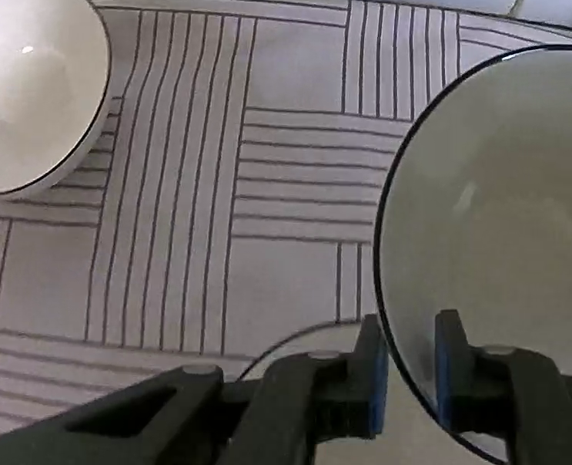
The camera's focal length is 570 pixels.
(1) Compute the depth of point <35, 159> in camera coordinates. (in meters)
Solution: 0.310 m.
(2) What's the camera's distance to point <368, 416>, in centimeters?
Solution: 9.2 cm.
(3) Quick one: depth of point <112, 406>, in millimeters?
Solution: 87 mm.
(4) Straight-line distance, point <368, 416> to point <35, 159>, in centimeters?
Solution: 27.9 cm.
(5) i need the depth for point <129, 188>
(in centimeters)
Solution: 30.9 cm.
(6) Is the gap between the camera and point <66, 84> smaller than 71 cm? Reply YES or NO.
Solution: YES.
